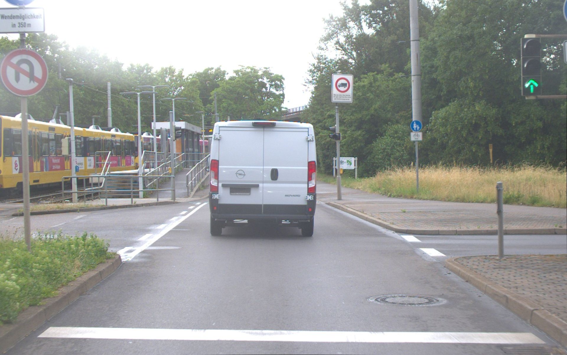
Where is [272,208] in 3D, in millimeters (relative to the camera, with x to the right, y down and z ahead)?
(-172, 614, 18382)

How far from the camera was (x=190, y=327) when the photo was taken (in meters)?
8.69

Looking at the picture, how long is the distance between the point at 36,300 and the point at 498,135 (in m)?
42.5

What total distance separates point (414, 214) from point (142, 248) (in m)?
10.4

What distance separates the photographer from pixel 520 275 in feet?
39.5

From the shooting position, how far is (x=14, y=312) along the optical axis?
8.29m

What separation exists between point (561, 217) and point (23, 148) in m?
26.4

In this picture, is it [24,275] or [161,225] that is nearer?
[24,275]

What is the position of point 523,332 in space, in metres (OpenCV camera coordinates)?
(2.10, 1.37, 8.79)

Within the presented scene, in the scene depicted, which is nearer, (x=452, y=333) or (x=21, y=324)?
(x=21, y=324)

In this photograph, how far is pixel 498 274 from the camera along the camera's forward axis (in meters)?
12.1

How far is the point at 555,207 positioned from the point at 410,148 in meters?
25.6

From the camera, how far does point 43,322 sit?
8.69m

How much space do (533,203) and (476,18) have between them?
23.2 metres

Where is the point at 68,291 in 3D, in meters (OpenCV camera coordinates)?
(-2.10, 1.15, 9.97)

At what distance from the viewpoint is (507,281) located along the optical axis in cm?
1135

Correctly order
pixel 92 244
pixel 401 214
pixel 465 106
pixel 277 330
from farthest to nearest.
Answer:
pixel 465 106, pixel 401 214, pixel 92 244, pixel 277 330

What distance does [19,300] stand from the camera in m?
8.61

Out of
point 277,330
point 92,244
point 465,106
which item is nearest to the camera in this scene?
point 277,330

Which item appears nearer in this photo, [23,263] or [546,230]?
[23,263]

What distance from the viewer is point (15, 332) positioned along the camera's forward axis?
7798mm

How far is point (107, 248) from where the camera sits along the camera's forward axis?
43.8 feet

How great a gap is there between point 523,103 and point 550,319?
40.5 meters
